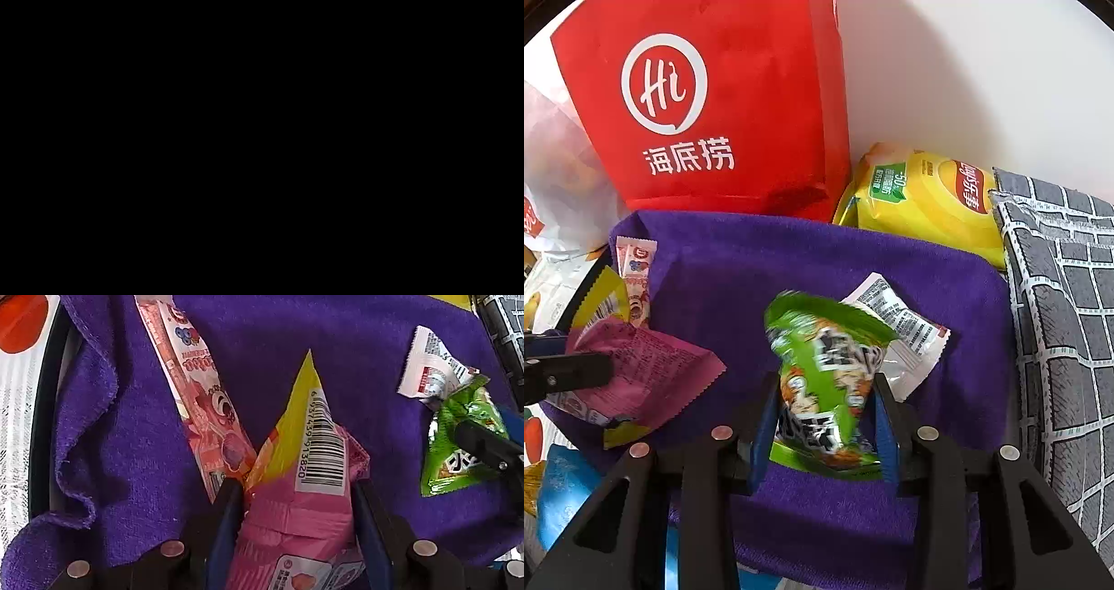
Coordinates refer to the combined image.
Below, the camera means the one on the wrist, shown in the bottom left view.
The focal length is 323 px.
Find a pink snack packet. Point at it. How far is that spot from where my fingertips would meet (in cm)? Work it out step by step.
Where the fingertips would meet: at (295, 489), depth ≈ 13.1 cm
Pink snack packet: at (302, 513), depth ≈ 9.7 cm
Ahead = object depth - fingertip depth = 9.7 - 13.1 = -3.4 cm
Right of the fingertips ≈ 0.2 cm
Down from the fingertips ≈ -0.1 cm
Distance = √(ahead² + right² + down²) = √((-3.4)² + 0.2² + (-0.1)²) = 3.4 cm
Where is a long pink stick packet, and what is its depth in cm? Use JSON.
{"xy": [192, 382], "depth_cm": 14.0}
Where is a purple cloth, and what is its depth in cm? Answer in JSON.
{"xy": [134, 440], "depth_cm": 14.4}
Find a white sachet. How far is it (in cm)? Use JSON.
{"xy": [433, 371], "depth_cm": 22.3}
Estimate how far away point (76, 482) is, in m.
0.111
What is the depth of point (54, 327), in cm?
11.7
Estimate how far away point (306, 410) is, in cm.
11.6
